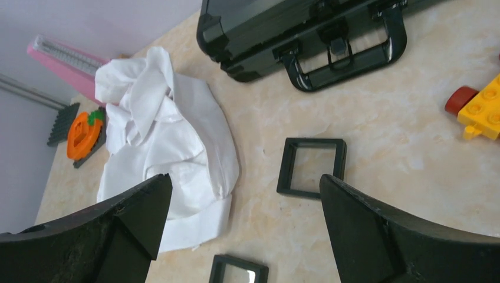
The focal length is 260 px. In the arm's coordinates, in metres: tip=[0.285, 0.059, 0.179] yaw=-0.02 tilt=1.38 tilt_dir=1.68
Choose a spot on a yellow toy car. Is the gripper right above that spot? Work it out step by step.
Yellow toy car: pixel (480, 108)
Spot straight below the gripper: (332, 221)
Error right in the image ≈ 0.146 m
Error up in the image ≈ 0.073 m
Image right, in the arm's axes = (cos(yaw), sin(yaw)) = (cos(-0.02), sin(-0.02)) = (1.000, -0.020)
Image up, in the arm's axes = (-sin(yaw), cos(yaw)) = (0.020, 1.000)
Move = error right × image right + error up × image up = 0.146 × (1.000, -0.020) + 0.073 × (0.020, 1.000) = (0.147, 0.070) m
Goal = tip + move = (0.285, 0.059) + (0.147, 0.070) = (0.432, 0.129) m
Distance to move = √(0.147² + 0.070²) = 0.163 m
Lined up (within 0.02 m)? 0.163 ≥ 0.02, so no
